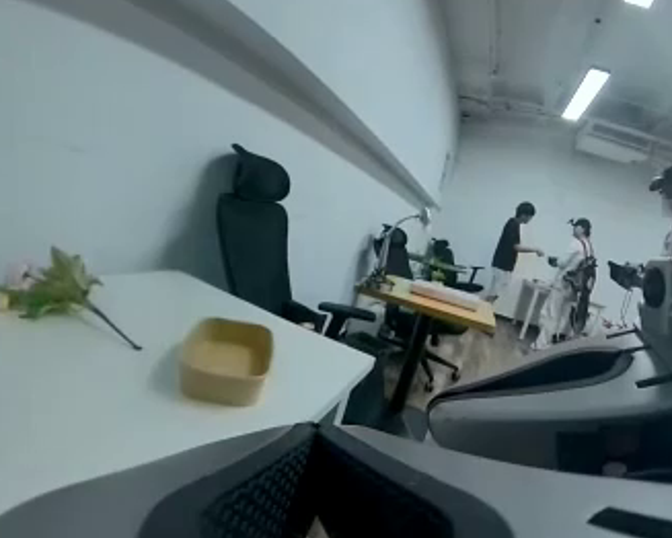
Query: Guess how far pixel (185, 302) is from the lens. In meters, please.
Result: 0.619 m
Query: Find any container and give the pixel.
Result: (225, 362)
